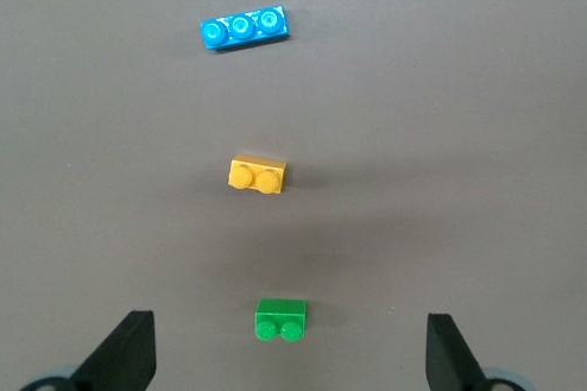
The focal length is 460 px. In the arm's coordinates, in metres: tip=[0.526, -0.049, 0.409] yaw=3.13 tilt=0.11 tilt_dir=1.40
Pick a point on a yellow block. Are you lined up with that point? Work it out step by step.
Yellow block: pixel (251, 172)
Where the gripper would land: (319, 131)
Offset right in the image ≈ -0.081 m
Offset up in the image ≈ -0.040 m
Image right, in the arm's axes = (cos(yaw), sin(yaw)) = (cos(3.13), sin(3.13)) = (-1.000, 0.012)
Image up, in the arm's axes = (-sin(yaw), cos(yaw)) = (-0.012, -1.000)
Move = offset right · image right + offset up · image up = -0.081 · (-1.000, 0.012) + (-0.040) · (-0.012, -1.000) = (0.081, 0.039) m
New position = tip + move = (0.526, -0.049) + (0.081, 0.039) = (0.607, -0.010) m
Length of the move = √(0.081² + 0.039²) = 0.090 m
Lined up (within 0.02 m)? 0.090 ≥ 0.02, so no
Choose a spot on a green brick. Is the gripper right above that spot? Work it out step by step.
Green brick: pixel (277, 315)
Where the gripper would land: (319, 131)
Offset right in the image ≈ -0.057 m
Offset up in the image ≈ -0.228 m
Image right, in the arm's axes = (cos(yaw), sin(yaw)) = (cos(3.13), sin(3.13)) = (-1.000, 0.012)
Image up, in the arm's axes = (-sin(yaw), cos(yaw)) = (-0.012, -1.000)
Move = offset right · image right + offset up · image up = -0.057 · (-1.000, 0.012) + (-0.228) · (-0.012, -1.000) = (0.060, 0.227) m
New position = tip + move = (0.526, -0.049) + (0.060, 0.227) = (0.586, 0.178) m
Length of the move = √(0.060² + 0.227²) = 0.235 m
Lined up (within 0.02 m)? 0.235 ≥ 0.02, so no
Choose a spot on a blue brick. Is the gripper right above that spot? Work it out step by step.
Blue brick: pixel (262, 25)
Where the gripper would land: (319, 131)
Offset right in the image ≈ -0.060 m
Offset up in the image ≈ 0.126 m
Image right, in the arm's axes = (cos(yaw), sin(yaw)) = (cos(3.13), sin(3.13)) = (-1.000, 0.012)
Image up, in the arm's axes = (-sin(yaw), cos(yaw)) = (-0.012, -1.000)
Move = offset right · image right + offset up · image up = -0.060 · (-1.000, 0.012) + 0.126 · (-0.012, -1.000) = (0.058, -0.127) m
New position = tip + move = (0.526, -0.049) + (0.058, -0.127) = (0.584, -0.176) m
Length of the move = √(0.058² + (-0.127)²) = 0.140 m
Lined up (within 0.02 m)? 0.140 ≥ 0.02, so no
